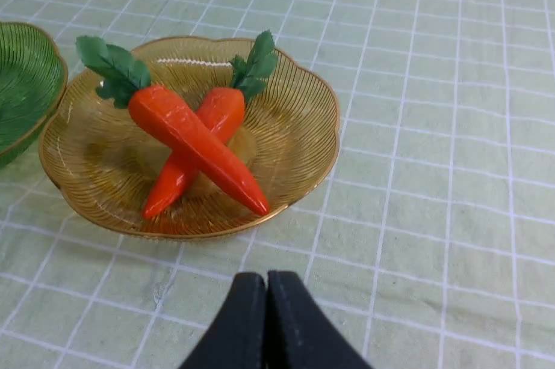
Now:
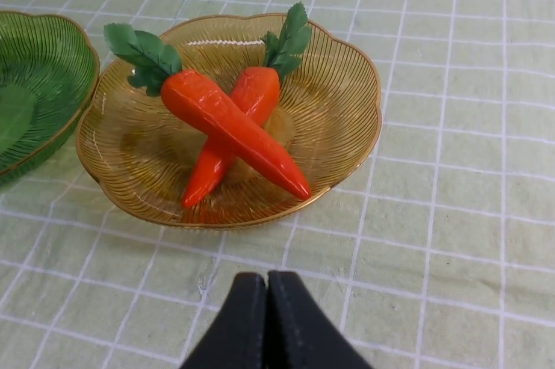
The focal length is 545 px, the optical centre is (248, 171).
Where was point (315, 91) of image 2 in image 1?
[278, 114]
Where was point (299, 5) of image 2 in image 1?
[267, 33]
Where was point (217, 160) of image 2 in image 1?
[180, 174]
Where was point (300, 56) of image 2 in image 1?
[266, 80]
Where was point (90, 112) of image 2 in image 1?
[55, 120]
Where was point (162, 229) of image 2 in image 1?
[121, 237]
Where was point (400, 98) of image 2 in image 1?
[357, 126]
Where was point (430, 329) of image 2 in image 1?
[375, 344]
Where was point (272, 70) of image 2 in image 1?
[239, 92]
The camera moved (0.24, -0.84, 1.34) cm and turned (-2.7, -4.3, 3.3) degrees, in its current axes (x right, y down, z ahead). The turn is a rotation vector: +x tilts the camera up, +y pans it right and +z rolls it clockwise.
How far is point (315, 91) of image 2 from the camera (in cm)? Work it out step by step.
Match in image 1: (278, 114)
Lens distortion: small
With the camera's turn undone = (278, 114) rotated by (2.7, 4.3, -3.3) degrees = (315, 85)
Shift in y = 85 - 91 = -6 px, too small to triangulate
Depth by eye ≈ 50.0 cm
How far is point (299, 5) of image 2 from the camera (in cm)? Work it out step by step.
Match in image 1: (267, 33)
Lens distortion: small
With the camera's turn undone = (267, 33) rotated by (2.7, 4.3, -3.3) degrees = (300, 2)
Shift in y = 2 - 5 = -3 px, too small to triangulate
Depth by eye ≈ 48.5 cm
